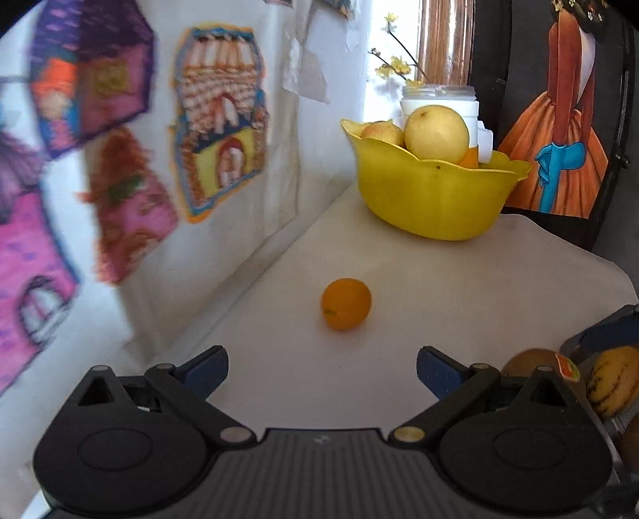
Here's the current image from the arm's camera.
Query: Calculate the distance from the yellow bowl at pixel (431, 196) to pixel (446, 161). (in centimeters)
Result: 3.9 cm
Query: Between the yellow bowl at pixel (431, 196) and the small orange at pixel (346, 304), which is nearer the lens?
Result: The small orange
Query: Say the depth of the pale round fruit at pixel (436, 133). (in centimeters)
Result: 19.5 cm
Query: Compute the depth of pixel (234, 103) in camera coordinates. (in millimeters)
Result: 139 mm
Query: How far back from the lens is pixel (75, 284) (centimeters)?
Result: 8.0 cm
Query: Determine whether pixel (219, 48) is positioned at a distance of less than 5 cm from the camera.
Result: No
